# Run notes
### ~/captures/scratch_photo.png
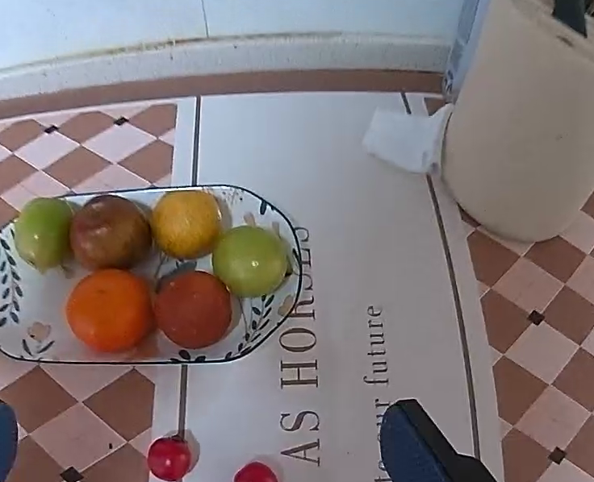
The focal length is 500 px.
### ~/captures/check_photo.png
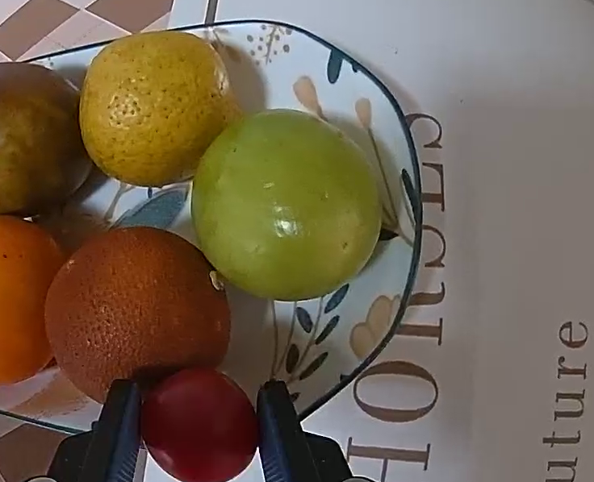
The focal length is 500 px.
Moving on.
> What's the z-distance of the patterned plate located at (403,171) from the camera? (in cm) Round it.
Its depth is about 15 centimetres.
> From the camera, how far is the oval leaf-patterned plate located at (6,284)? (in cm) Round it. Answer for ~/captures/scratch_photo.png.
Maybe 38 centimetres.
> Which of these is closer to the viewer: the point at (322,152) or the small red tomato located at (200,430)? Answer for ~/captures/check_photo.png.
That's the small red tomato located at (200,430).
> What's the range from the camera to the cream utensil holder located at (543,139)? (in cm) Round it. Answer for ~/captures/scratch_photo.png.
34 centimetres from the camera.
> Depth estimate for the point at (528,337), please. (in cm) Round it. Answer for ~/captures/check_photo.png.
The camera is 15 centimetres from the point at (528,337).
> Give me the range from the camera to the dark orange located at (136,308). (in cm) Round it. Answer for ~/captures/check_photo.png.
Depth: 12 centimetres.
